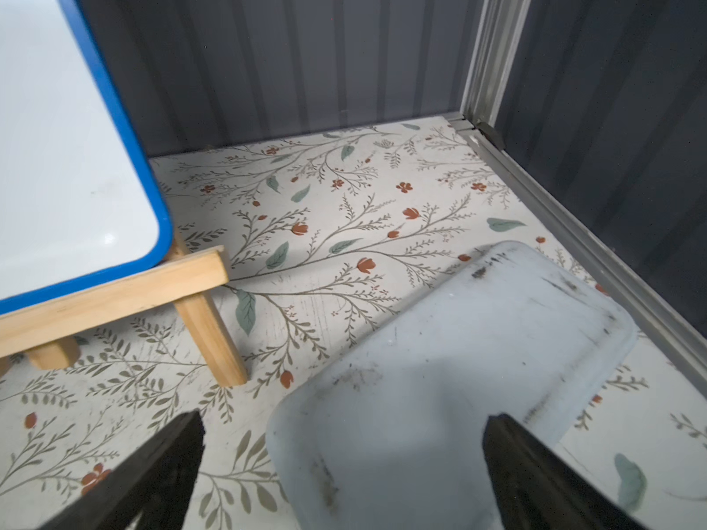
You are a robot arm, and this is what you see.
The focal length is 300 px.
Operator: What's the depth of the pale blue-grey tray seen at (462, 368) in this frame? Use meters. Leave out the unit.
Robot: 0.157
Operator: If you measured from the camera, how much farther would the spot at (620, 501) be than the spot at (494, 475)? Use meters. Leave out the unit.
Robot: 0.058
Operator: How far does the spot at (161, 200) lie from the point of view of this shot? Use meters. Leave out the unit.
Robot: 0.127
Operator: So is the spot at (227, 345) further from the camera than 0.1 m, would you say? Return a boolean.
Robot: True
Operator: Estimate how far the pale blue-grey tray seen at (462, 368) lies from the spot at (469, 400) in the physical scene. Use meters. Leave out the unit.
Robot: 0.015
